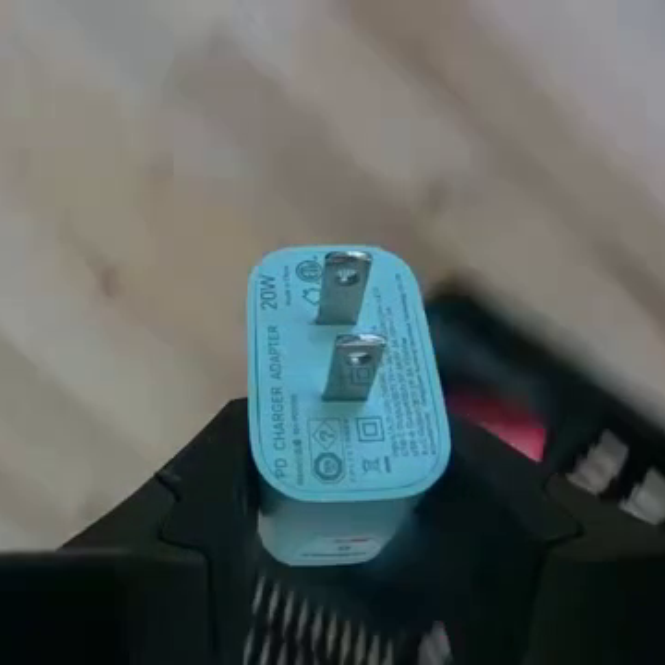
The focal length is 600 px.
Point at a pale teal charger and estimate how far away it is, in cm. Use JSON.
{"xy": [346, 396], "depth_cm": 8.6}
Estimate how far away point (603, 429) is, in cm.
22.6
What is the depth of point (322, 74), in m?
0.198
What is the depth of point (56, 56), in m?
0.199
